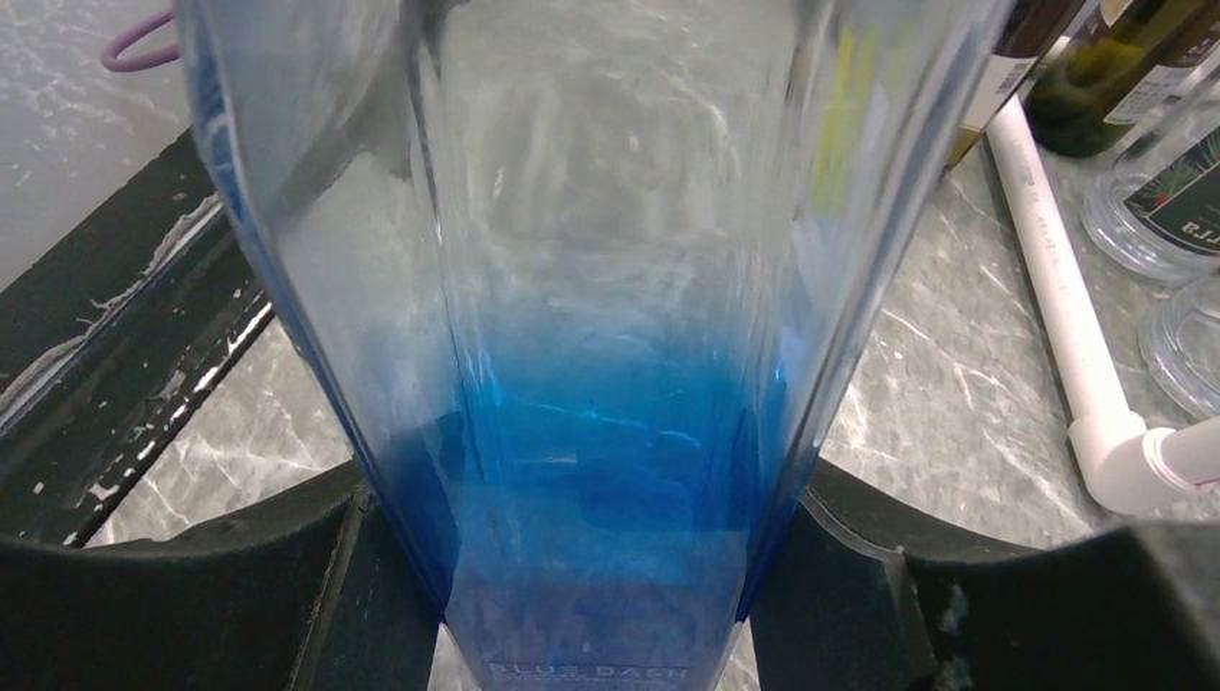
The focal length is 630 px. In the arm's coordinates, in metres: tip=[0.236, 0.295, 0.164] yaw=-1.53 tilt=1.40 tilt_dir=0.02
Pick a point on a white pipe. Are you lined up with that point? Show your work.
White pipe: pixel (1137, 481)
Going straight down, the gripper lands at: (565, 555)
Error right in the picture ≈ 0.272 m
Error up in the picture ≈ 0.034 m
Picture right, in the arm's axes = (cos(yaw), sin(yaw)) = (cos(-1.53), sin(-1.53)) = (0.041, -0.999)
Picture up, in the arm's axes = (-sin(yaw), cos(yaw)) = (0.999, 0.041)
Move = error right * picture right + error up * picture up = 0.272 * (0.041, -0.999) + 0.034 * (0.999, 0.041) = (0.045, -0.270) m
New position = tip + move = (0.236, 0.295) + (0.045, -0.270) = (0.281, 0.025) m
Length of the move = sqrt(0.045^2 + (-0.270)^2) = 0.274 m
Lined up (within 0.02 m)? 0.274 >= 0.02, so no
